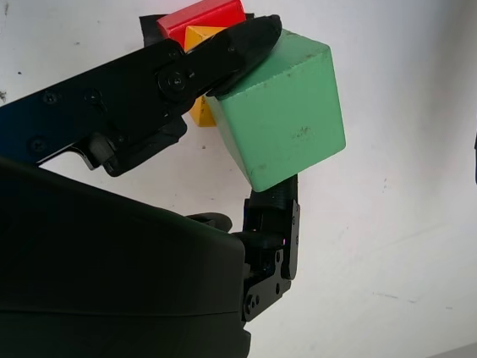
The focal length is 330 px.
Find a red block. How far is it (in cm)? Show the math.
Pixel: (221, 11)
Edge pixels: (164, 36), (240, 3)
Size in pixels = √((240 − 164)² + (36 − 3)²) = 83 px
Real size ≈ 5.0 cm
Depth = focal length × real size / size in pixels = 330 × 5.0 / 83 = 19.9 cm
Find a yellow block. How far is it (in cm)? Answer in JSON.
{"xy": [196, 33], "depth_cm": 17.3}
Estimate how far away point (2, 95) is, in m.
0.233
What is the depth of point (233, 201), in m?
0.330
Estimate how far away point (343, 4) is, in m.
0.266
